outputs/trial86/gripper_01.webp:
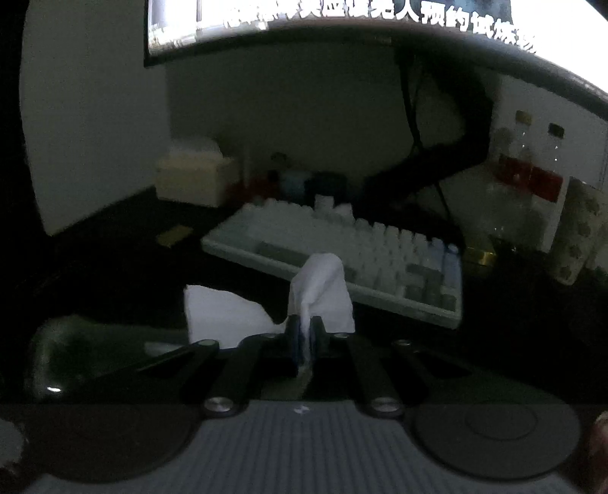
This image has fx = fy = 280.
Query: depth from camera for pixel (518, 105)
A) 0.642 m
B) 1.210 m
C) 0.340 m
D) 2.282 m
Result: C)
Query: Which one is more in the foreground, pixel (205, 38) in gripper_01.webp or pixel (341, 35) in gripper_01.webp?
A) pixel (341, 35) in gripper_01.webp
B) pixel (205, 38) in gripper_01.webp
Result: A)
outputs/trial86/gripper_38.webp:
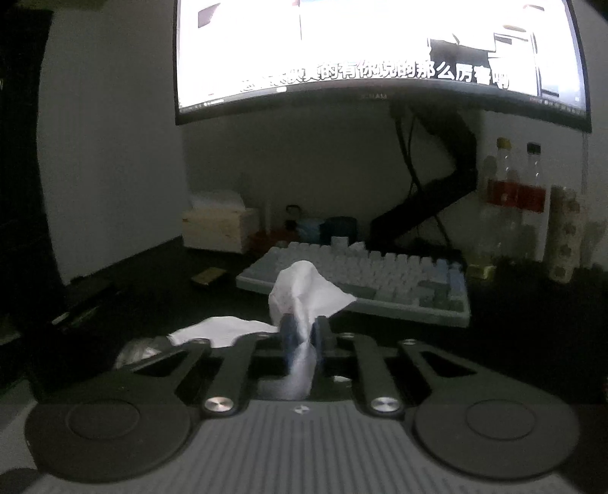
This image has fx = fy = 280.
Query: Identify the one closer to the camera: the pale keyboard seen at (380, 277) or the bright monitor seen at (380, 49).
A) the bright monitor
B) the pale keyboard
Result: A)
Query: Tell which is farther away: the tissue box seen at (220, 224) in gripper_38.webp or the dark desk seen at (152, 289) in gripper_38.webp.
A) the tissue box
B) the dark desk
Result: A)
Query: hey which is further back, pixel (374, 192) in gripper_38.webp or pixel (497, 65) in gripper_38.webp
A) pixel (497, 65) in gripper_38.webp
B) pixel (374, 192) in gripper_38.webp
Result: B)
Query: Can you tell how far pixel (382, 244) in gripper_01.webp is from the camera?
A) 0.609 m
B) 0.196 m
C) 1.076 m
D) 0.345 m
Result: D)
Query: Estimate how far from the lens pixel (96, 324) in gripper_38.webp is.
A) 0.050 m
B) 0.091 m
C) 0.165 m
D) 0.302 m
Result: D)
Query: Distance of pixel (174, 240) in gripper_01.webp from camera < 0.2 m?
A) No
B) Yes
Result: A)
